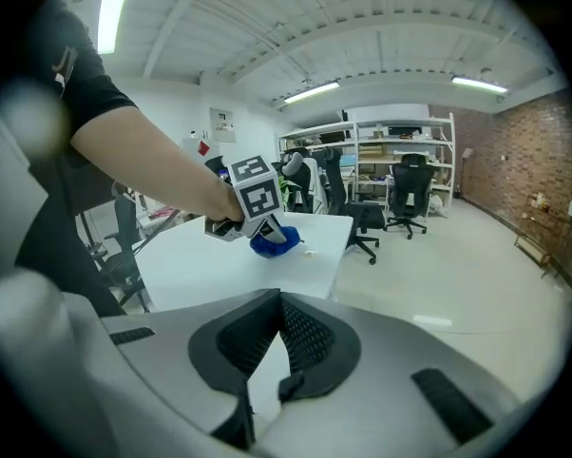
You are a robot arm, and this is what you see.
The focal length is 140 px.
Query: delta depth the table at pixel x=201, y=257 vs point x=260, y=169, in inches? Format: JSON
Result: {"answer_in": 7.4}
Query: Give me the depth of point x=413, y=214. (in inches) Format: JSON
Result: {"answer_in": 59.0}
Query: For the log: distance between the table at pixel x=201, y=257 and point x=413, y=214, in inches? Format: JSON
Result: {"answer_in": 87.9}
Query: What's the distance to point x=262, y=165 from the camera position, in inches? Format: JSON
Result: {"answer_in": 7.8}
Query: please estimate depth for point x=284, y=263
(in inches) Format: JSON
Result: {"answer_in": 13.0}
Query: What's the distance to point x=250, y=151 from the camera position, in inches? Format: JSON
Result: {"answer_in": 104.1}
